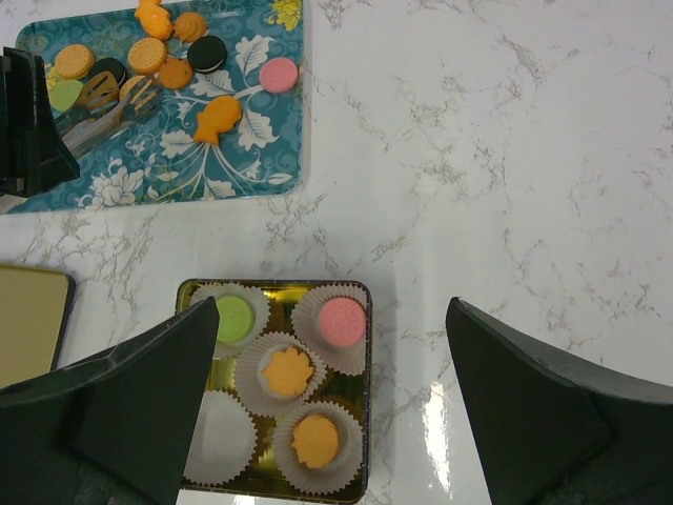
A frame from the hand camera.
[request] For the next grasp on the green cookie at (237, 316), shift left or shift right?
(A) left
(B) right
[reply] A
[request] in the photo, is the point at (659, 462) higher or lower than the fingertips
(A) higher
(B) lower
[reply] B
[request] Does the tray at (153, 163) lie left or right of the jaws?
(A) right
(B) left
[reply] B
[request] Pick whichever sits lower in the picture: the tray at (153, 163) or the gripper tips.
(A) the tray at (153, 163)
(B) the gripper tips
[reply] B
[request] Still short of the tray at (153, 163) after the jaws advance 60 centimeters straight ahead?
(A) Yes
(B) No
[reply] B
